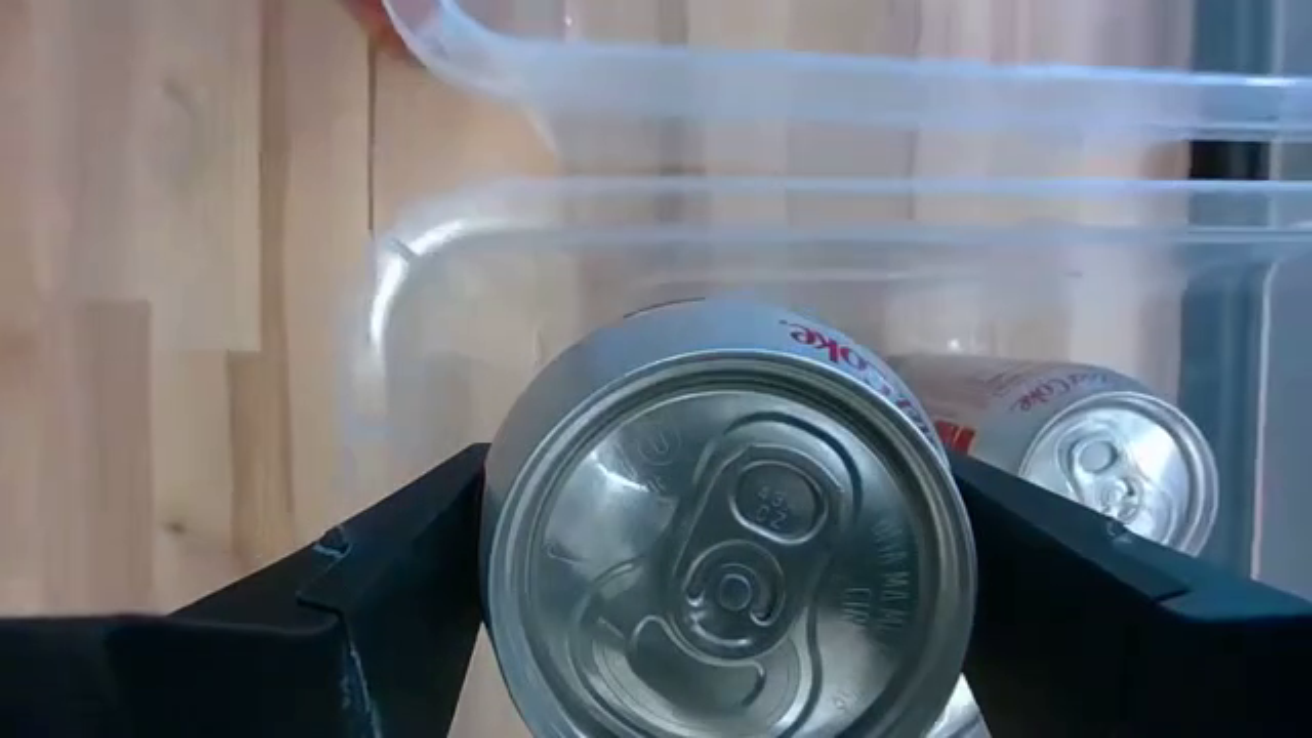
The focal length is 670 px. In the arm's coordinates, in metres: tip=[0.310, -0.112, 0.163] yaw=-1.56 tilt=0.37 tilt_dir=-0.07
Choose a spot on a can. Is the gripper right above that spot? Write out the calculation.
Can: pixel (726, 556)
Where the gripper would land: (714, 480)
Gap right in the image ~ -0.003 m
Gap up in the image ~ -0.005 m
Image right, in the arm's axes = (cos(yaw), sin(yaw)) = (cos(-1.56), sin(-1.56)) = (0.011, -1.000)
Image up, in the arm's axes = (-sin(yaw), cos(yaw)) = (1.000, 0.011)
Move = gap right * image right + gap up * image up = -0.003 * (0.011, -1.000) + (-0.005) * (1.000, 0.011) = (-0.005, 0.003) m
Target = tip + move = (0.310, -0.112) + (-0.005, 0.003) = (0.305, -0.109) m
Distance to move = sqrt((-0.005)**2 + 0.003**2) = 0.006 m
Lined up (within 0.02 m)? 0.006 < 0.02, so yes
